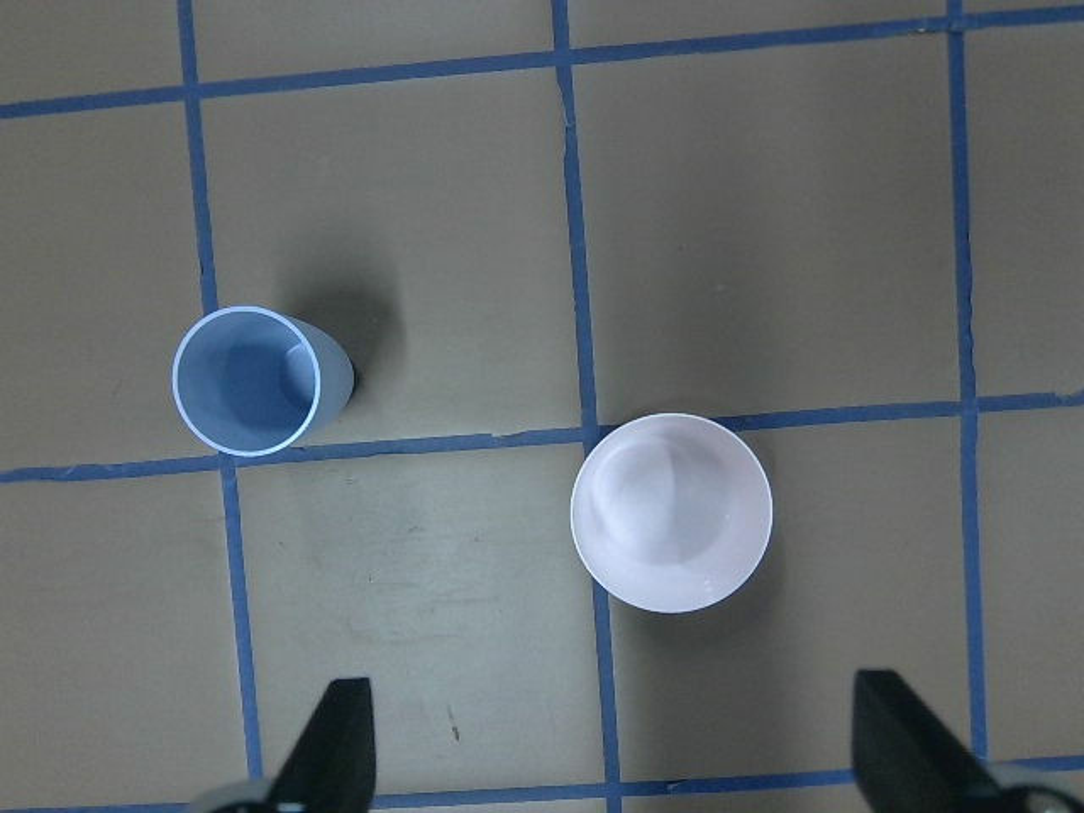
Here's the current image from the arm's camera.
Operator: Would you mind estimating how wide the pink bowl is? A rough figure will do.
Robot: 12 cm
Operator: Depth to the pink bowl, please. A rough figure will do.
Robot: 51 cm
